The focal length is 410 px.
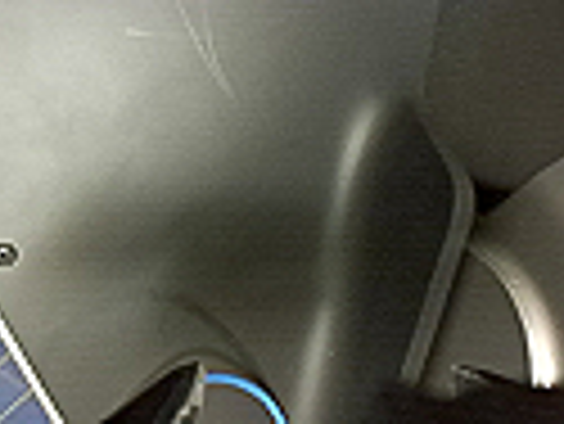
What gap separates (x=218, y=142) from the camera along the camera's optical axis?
17.8cm

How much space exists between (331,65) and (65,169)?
12.6cm

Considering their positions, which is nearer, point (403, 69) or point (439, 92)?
point (403, 69)

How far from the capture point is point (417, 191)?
18.2 centimetres

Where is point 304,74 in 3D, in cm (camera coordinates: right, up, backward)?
(1.0, 6.3, -18.8)

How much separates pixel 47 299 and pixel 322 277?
122mm

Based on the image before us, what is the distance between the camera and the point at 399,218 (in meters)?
0.186

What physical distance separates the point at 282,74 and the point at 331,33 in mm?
31

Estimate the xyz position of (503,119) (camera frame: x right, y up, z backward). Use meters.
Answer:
(0.140, 0.059, -0.267)

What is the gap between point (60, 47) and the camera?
0.502ft

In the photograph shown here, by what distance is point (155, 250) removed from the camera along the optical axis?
173mm

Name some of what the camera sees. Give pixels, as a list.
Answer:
- blue cable (250, 390)

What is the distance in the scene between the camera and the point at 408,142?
19.0 cm

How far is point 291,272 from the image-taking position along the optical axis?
0.194 m

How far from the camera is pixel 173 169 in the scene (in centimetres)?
17.2

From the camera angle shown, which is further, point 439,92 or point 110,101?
point 439,92

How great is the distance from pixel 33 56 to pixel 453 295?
198 millimetres
